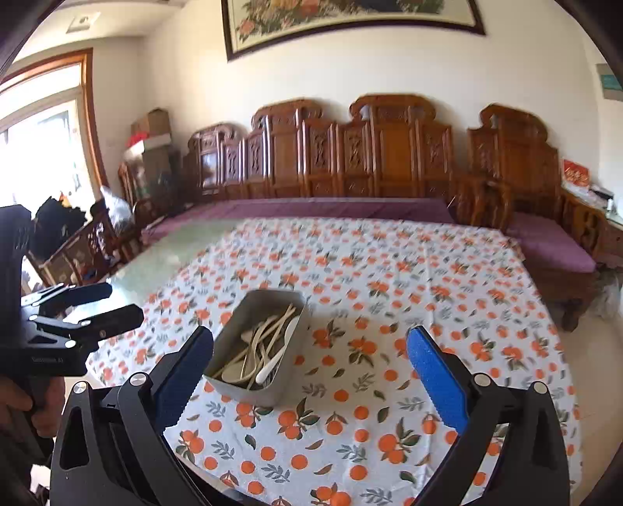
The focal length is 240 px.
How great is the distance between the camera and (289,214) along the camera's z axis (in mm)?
1263

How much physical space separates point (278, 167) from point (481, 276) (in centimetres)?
139.9

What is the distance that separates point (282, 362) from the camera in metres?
0.310

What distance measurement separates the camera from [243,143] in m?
1.560

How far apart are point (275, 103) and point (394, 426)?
1749 mm

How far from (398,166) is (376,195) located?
22.4 cm

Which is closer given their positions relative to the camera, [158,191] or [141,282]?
[141,282]

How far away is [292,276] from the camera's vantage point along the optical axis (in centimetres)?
57.2

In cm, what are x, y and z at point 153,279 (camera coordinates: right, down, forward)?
(-50.2, 5.3, 64.9)

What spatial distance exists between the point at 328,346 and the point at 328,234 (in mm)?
424

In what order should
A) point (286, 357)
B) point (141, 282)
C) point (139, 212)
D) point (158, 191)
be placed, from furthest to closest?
1. point (158, 191)
2. point (139, 212)
3. point (141, 282)
4. point (286, 357)

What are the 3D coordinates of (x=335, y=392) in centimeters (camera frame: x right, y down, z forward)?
(3.7, 18.5, 30.7)

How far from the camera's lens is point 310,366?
35.2cm

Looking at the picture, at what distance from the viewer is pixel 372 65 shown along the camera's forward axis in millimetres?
1049

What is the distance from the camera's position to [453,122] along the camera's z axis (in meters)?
1.054

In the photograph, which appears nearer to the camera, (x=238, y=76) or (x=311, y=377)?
(x=311, y=377)

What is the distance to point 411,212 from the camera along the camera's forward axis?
43.08 inches

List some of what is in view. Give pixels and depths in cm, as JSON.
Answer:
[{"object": "utensils", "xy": [264, 346], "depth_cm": 37.5}]
